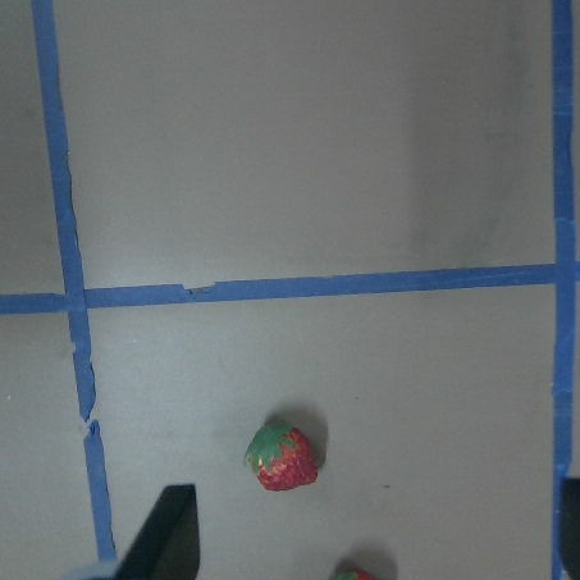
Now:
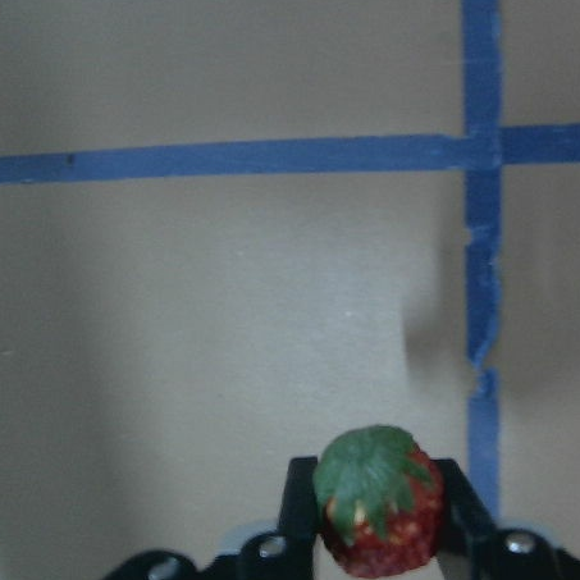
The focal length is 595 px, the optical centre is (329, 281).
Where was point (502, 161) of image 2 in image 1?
[86, 307]
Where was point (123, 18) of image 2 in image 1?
out of view
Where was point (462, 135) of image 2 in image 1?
[64, 293]
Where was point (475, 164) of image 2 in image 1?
[72, 308]
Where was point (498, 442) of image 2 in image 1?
[106, 464]
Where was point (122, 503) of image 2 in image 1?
out of view
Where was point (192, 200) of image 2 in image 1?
out of view
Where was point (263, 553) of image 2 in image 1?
on the gripper
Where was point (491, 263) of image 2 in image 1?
[88, 360]
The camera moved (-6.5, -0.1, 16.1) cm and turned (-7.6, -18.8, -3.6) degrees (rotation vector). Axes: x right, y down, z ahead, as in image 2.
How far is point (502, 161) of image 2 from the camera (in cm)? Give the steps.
Same point in image 1: (86, 307)
Lens distortion: small
Corrected for the turn = (86, 307) rotated by (7.6, 18.8, 3.6) degrees = (294, 220)
Shift in x = 294 - 502 = -208 px
Pixels from centre = 294 - 329 = -35 px
Depth = (focal length · move right - pixels from centre · move ahead) / shift = (595 · (-6.5) - (-35) · 16.1) / (-208) = (-3867.5 - (-563.5)) / (-208) = -3304 / (-208) = 15.9 cm
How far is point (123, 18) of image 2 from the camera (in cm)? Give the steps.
Same point in image 1: out of view, so can't triangulate
Depth ≈ 18.3 cm
